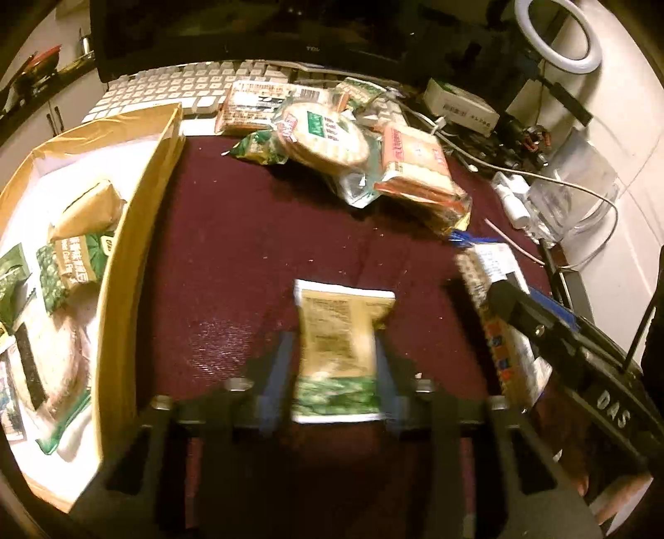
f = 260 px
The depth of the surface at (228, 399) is 2.7in.
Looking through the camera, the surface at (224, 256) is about 5.6in away.
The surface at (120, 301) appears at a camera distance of 3.4in.
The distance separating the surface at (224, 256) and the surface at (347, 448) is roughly 4.9in.
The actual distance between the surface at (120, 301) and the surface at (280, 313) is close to 3.2in.
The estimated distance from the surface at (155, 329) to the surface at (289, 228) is 4.0in.
